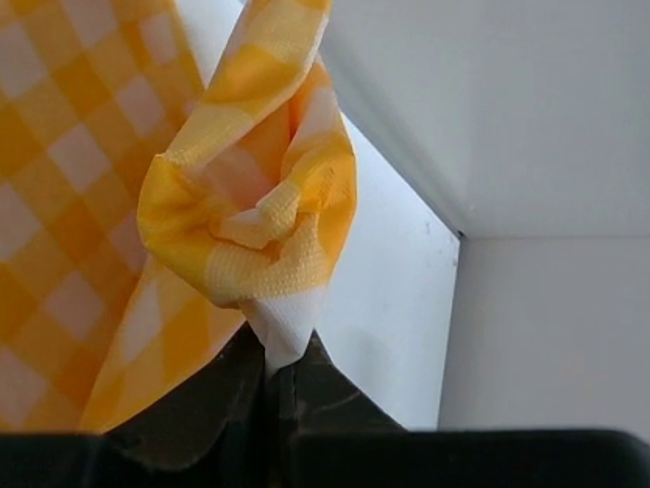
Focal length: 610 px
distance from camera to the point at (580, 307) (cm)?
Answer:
approximately 73.7 centimetres
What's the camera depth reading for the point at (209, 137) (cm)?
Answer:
approximately 11.5 centimetres
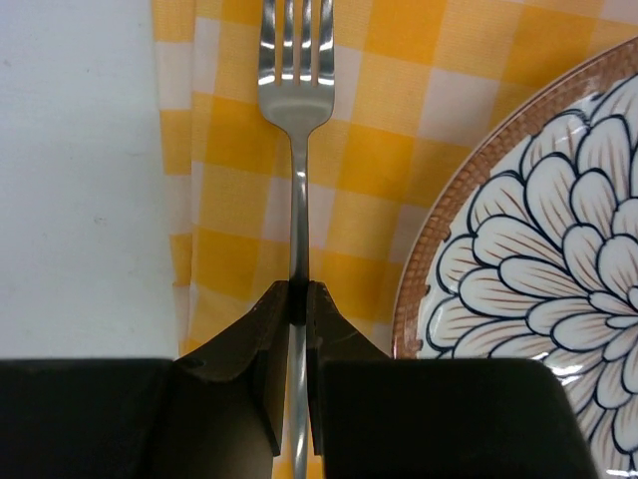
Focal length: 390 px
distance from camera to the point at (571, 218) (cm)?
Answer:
approximately 14.5 centimetres
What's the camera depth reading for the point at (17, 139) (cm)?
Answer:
approximately 17.2 centimetres
